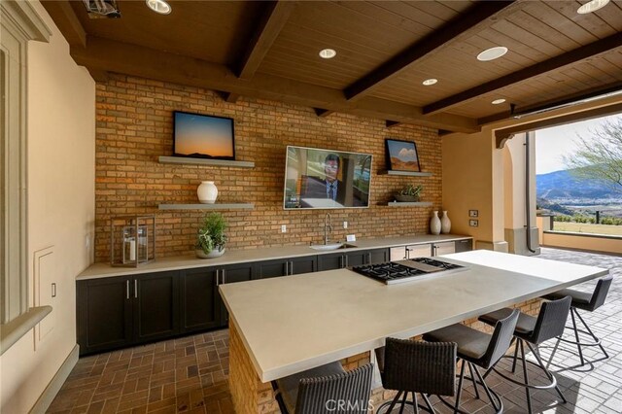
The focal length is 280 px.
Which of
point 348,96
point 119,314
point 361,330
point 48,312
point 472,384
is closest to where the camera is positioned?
point 361,330

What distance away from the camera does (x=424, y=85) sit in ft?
11.9

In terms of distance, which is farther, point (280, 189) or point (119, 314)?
point (280, 189)

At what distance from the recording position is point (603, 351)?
2.75m

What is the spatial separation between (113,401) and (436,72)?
442 cm

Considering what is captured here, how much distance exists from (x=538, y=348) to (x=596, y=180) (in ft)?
31.1

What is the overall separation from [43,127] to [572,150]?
1298cm

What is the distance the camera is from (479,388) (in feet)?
7.49

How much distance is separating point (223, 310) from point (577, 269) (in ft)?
11.8

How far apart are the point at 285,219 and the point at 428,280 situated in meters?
2.43

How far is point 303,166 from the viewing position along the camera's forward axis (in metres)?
4.12

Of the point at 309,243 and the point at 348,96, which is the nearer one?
the point at 348,96

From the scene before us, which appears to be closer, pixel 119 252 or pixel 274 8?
pixel 274 8

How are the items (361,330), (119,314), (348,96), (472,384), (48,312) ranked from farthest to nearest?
1. (348,96)
2. (119,314)
3. (472,384)
4. (48,312)
5. (361,330)

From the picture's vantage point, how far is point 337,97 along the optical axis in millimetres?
3729

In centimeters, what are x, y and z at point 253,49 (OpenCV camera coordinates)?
(-50, -138, 244)

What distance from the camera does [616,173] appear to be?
332 inches

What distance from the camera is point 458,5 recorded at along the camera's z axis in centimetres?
210

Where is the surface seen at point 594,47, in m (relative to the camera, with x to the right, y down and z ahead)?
(2.66, -1.50, 2.62)

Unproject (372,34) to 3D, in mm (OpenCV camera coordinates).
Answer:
(547, -1529, 2480)

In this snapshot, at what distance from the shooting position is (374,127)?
16.5 ft

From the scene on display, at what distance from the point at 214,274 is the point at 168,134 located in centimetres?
180

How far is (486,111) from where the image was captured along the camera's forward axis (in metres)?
4.63
